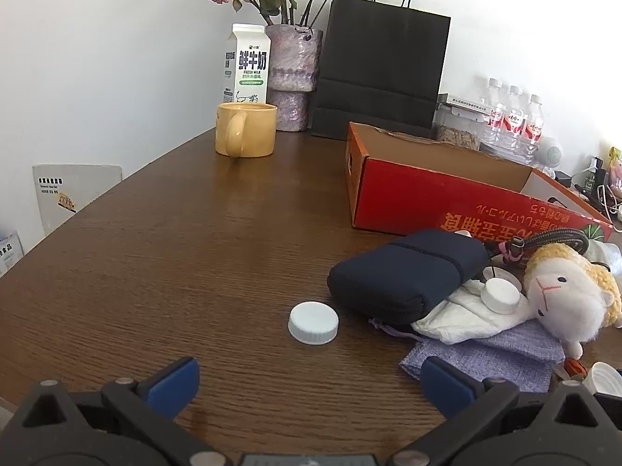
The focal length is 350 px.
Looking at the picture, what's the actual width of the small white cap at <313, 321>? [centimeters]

roughly 2.9 centimeters

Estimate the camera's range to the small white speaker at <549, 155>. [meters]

It's about 0.690 meters away.

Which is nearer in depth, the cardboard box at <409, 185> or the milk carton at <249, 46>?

I'd say the cardboard box.

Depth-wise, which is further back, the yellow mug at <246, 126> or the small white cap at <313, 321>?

Looks like the yellow mug.

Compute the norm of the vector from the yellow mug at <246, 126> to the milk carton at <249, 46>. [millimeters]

Roughly 242 millimeters.

